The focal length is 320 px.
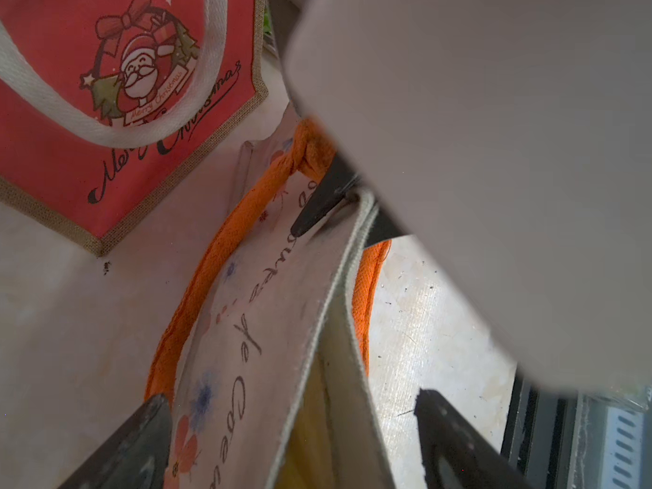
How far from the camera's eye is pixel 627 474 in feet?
1.148

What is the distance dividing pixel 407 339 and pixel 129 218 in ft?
0.987

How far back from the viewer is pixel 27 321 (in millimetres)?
259

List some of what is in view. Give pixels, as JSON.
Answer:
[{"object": "red bag", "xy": [29, 107]}]

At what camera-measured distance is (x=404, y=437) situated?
1.026ft

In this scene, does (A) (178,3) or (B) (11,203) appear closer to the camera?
(B) (11,203)

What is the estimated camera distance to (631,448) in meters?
0.358

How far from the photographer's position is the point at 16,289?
10.31 inches

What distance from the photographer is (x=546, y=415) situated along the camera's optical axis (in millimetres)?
350

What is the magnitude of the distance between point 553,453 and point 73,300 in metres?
0.476

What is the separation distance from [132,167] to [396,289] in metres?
0.284

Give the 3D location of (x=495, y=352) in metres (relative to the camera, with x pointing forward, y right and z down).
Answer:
(0.355, 0.171, 0.103)

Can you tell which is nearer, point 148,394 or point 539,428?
point 148,394

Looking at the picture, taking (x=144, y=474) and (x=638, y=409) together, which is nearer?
(x=144, y=474)

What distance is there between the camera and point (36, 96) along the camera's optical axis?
0.131m

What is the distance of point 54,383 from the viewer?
254 mm

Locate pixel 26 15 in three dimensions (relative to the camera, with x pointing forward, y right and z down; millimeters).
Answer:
(132, -144, -103)

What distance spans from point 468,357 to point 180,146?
0.358m
